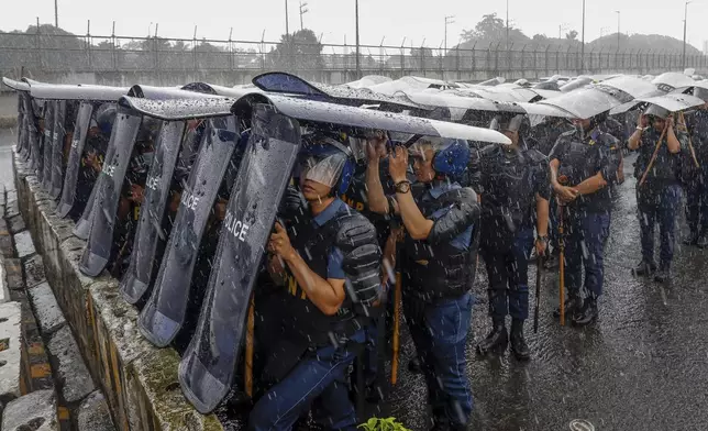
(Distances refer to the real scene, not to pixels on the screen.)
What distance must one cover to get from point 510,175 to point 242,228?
290 centimetres

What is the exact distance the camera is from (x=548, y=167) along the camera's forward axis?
511cm

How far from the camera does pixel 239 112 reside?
2785 millimetres

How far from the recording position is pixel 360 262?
2.74m

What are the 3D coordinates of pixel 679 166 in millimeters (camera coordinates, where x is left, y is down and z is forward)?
(-3819, -573, 6770)

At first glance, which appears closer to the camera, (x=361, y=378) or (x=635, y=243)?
(x=361, y=378)

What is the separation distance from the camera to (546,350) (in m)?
5.25

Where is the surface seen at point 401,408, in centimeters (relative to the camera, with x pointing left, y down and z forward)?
(-36, 147, 439)

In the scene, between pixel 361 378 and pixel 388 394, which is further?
pixel 388 394

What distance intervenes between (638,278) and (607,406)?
127 inches

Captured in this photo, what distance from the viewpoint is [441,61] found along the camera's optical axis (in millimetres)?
36844

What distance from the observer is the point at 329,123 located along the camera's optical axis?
2.66 metres

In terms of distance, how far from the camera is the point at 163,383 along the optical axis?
2.91m

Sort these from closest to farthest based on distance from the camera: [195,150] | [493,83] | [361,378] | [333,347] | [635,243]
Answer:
[333,347], [361,378], [195,150], [635,243], [493,83]

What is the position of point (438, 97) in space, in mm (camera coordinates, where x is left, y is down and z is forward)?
(-954, -1341, 6555)

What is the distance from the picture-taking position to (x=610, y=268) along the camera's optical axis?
24.4 ft

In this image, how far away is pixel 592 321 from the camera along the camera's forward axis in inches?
228

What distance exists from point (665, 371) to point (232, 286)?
12.7ft

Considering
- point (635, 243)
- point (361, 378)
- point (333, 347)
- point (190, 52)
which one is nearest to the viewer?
point (333, 347)

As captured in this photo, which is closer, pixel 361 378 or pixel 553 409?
pixel 361 378

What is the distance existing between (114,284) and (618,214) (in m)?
8.82

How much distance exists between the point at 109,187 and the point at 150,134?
2.06ft

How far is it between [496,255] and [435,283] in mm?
1551
